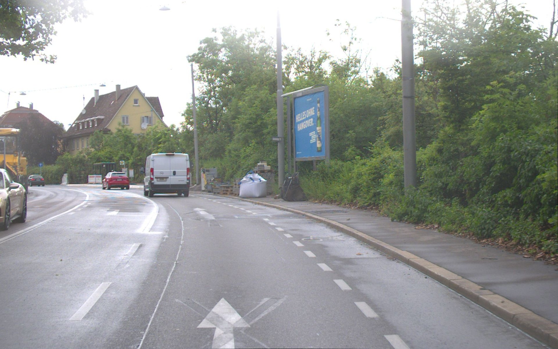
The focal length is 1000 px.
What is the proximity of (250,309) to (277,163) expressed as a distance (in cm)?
3864

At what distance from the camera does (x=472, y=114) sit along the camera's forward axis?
21.4 m

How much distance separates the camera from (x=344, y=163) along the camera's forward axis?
121 ft

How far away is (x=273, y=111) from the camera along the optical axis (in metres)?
59.7

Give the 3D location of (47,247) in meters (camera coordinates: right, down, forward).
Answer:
(-4.02, 1.34, 17.47)

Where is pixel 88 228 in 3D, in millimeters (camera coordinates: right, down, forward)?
(-4209, 1280, 22190)

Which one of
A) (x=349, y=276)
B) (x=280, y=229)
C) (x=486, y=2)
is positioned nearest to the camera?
(x=349, y=276)

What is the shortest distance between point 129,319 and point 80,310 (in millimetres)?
989

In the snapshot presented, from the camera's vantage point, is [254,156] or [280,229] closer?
[280,229]

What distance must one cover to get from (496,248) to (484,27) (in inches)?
282

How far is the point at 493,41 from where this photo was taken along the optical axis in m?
21.8

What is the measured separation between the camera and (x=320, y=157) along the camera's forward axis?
40190 millimetres

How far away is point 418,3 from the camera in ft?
73.3

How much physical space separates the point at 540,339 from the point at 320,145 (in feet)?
105

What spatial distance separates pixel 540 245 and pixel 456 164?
269 inches

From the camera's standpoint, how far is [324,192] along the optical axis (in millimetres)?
35985

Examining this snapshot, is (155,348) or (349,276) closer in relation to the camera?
(155,348)

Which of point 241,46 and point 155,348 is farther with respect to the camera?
point 241,46

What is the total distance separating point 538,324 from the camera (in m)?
8.65

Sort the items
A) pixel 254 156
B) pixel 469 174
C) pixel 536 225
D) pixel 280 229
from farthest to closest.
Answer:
pixel 254 156, pixel 280 229, pixel 469 174, pixel 536 225

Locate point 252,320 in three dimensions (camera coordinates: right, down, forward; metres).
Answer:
(-0.24, 1.41, 9.45)

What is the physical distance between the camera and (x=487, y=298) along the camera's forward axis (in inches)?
405

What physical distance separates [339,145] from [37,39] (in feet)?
51.6
